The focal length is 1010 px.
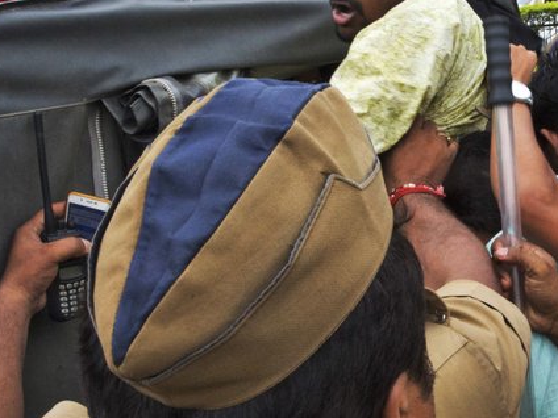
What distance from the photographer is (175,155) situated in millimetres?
1006

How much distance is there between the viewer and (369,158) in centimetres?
109

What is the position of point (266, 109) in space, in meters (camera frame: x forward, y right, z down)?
(1.03, -0.01, -0.10)

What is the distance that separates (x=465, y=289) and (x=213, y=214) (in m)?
0.75

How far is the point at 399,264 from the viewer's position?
1.05 metres

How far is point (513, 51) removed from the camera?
216 cm

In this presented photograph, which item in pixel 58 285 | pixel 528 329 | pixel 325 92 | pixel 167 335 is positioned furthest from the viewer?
pixel 58 285

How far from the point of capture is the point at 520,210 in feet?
6.46

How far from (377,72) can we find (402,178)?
0.22 metres

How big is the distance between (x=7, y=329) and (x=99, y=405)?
2.80 ft

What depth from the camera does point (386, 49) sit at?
198 centimetres

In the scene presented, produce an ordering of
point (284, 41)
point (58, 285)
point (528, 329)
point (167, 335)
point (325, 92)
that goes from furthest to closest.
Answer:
1. point (284, 41)
2. point (58, 285)
3. point (528, 329)
4. point (325, 92)
5. point (167, 335)

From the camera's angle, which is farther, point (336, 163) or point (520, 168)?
point (520, 168)

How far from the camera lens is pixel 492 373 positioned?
1424 mm

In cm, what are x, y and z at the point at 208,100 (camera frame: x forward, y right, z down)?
(108, -7, -12)

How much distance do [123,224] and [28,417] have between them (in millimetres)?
1111

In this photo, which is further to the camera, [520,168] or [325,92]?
[520,168]

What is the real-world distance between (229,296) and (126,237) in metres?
0.13

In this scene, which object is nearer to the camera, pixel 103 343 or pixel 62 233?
pixel 103 343

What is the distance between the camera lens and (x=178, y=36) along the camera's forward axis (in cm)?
219

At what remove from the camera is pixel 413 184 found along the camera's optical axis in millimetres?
2013

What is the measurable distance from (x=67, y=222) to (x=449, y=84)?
2.64ft

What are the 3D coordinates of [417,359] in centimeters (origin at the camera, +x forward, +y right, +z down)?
(104, 15, 16)
